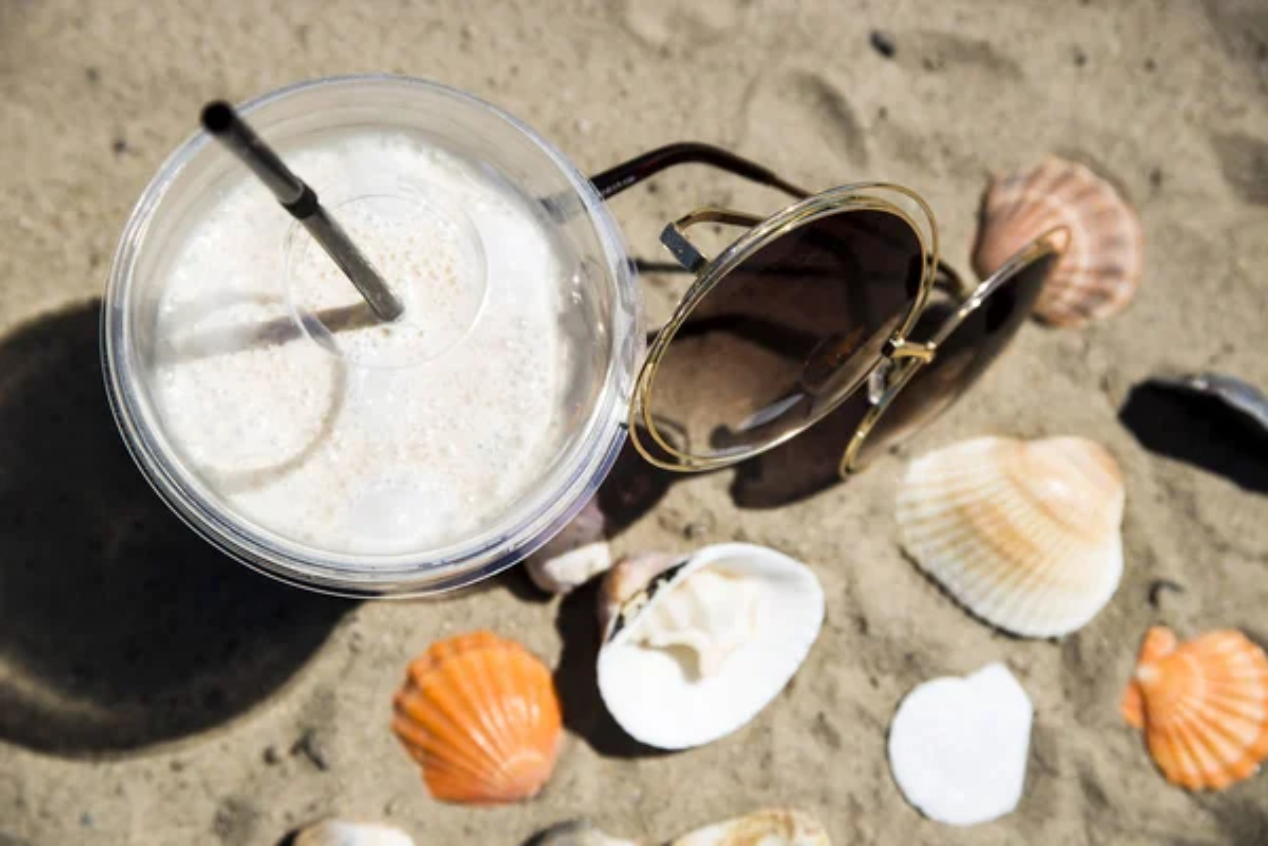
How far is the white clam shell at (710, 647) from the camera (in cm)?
39.9
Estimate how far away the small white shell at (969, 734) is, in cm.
41.0
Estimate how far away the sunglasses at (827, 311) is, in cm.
37.8
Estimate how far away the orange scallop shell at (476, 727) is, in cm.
39.4
